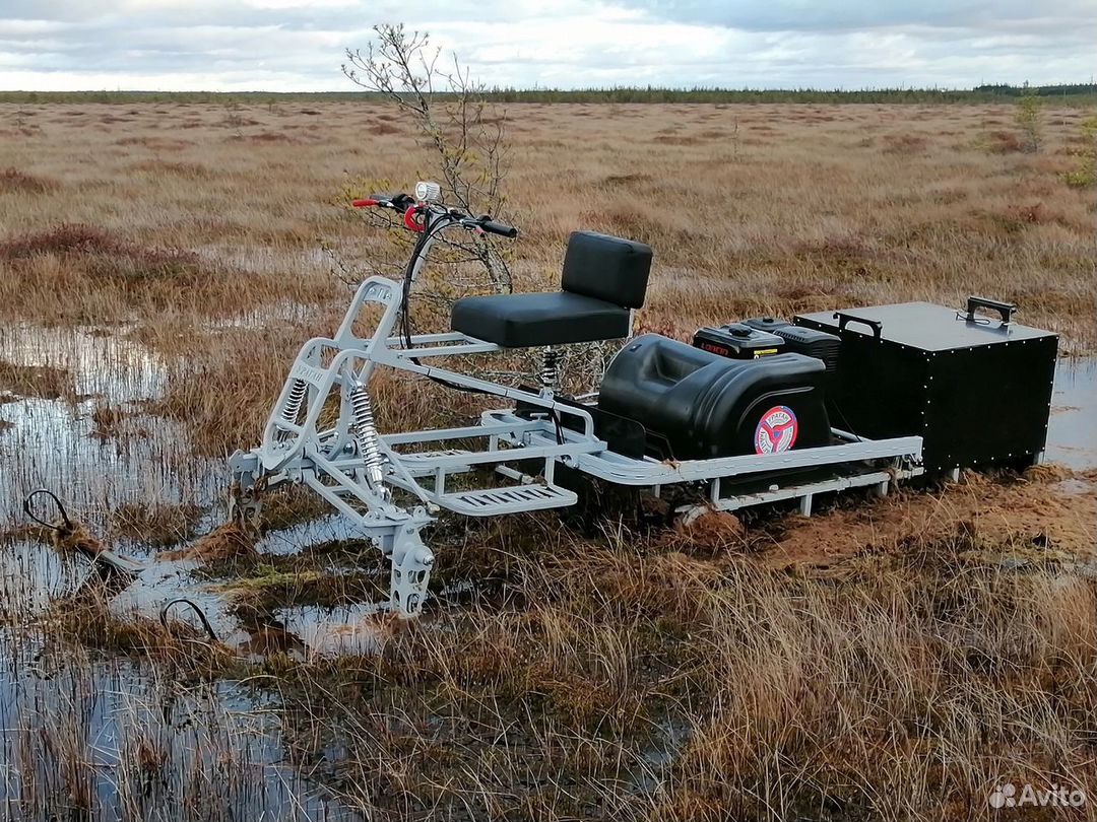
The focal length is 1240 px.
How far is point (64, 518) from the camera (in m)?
5.27
